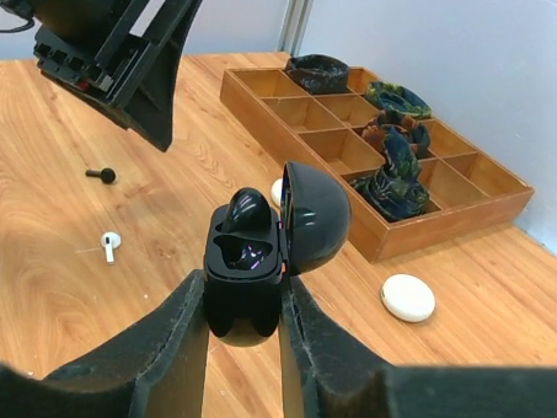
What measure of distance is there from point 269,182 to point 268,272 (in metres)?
0.445

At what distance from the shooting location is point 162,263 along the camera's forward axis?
1.375 feet

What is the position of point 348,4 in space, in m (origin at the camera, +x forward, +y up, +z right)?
(0.812, 0.344, 0.117)

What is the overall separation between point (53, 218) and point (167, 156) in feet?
0.521

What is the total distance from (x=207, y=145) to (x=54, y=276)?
265 mm

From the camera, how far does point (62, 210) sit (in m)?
0.440

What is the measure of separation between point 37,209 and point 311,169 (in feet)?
1.229

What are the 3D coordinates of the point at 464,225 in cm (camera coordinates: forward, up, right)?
(55.2, -1.9, 21.2)

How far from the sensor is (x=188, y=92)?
689 millimetres

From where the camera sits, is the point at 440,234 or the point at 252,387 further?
the point at 440,234

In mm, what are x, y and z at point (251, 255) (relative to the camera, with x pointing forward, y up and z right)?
(125, -12, -7)

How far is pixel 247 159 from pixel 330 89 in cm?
18.0

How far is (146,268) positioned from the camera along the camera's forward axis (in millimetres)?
411

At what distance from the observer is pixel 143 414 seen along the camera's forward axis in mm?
63

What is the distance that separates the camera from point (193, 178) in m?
0.530

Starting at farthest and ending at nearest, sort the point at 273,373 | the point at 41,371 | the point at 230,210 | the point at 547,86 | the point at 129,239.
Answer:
the point at 547,86 → the point at 129,239 → the point at 273,373 → the point at 41,371 → the point at 230,210

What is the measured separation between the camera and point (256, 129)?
0.622m

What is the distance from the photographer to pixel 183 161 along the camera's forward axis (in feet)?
1.808

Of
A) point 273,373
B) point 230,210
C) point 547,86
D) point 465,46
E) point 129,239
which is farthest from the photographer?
point 465,46

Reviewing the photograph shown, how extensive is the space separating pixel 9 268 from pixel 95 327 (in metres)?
0.091

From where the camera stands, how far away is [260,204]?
0.140 meters

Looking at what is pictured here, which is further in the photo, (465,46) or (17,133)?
(465,46)

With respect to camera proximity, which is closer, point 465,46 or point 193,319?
point 193,319
